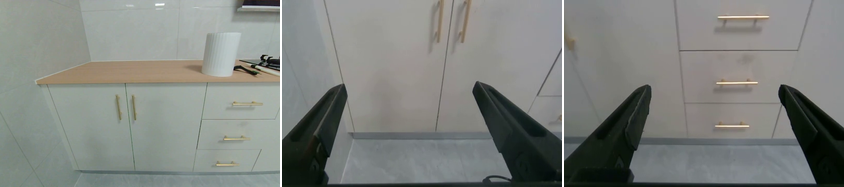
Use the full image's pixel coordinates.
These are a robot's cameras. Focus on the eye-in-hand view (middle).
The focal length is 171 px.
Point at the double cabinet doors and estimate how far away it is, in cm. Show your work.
Position in the image: (451, 62)
Endpoints: (340, 66), (550, 66)
Apparent span = 550 − 340 = 210 px
Real span ≈ 79.5 cm
Depth = focal length × real span / apparent span = 171 × 79.5 / 210 = 64.7 cm
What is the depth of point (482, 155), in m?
0.835
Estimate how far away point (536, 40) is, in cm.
58.2
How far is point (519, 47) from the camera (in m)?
0.595
